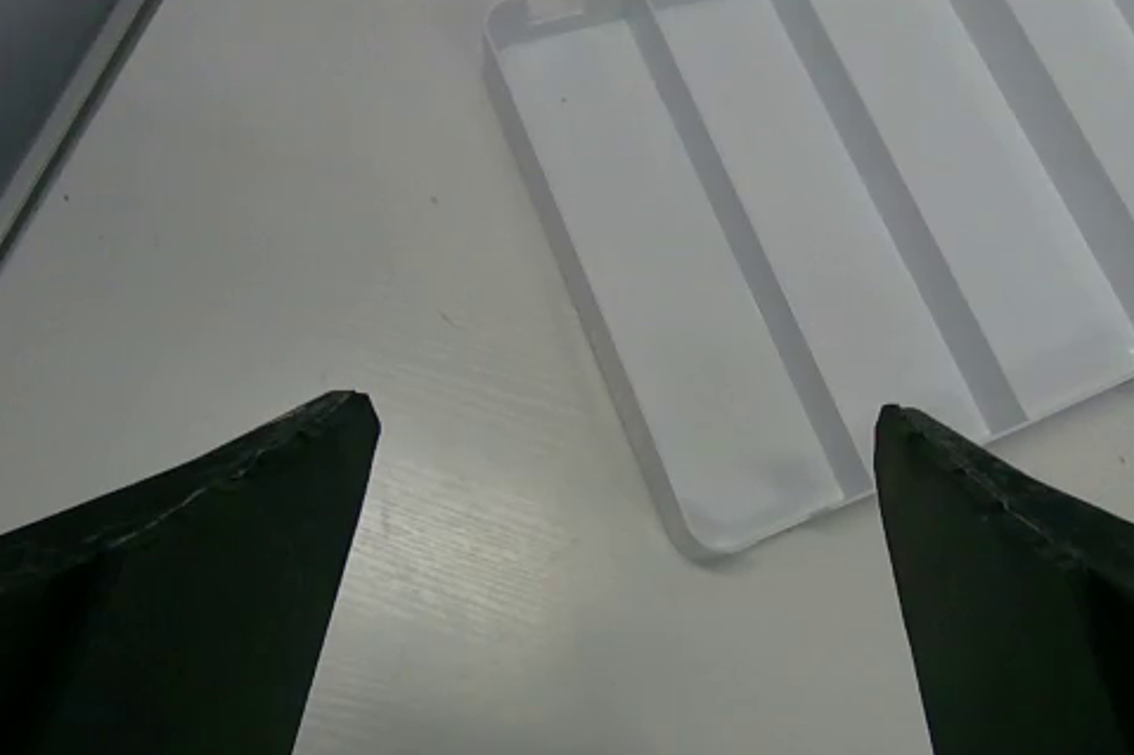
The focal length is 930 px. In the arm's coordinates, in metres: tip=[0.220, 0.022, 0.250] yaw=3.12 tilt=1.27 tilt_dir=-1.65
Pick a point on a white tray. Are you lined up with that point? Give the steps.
White tray: at (943, 159)
Where the gripper would land if it went straight down: (517, 580)
Error right in the image: about 0.201 m
Error up in the image: about 0.214 m
Image right, in the arm's axes = (cos(yaw), sin(yaw)) = (cos(3.12), sin(3.12)) = (-1.000, 0.022)
Image up, in the arm's axes = (-sin(yaw), cos(yaw)) = (-0.022, -1.000)
Move = error right * image right + error up * image up = 0.201 * (-1.000, 0.022) + 0.214 * (-0.022, -1.000) = (-0.206, -0.210) m
Goal = tip + move = (0.220, 0.022) + (-0.206, -0.210) = (0.014, -0.188) m
Distance to move = sqrt((-0.206)^2 + (-0.210)^2) = 0.294 m
Lined up (within 0.02 m)? 0.294 >= 0.02, so no
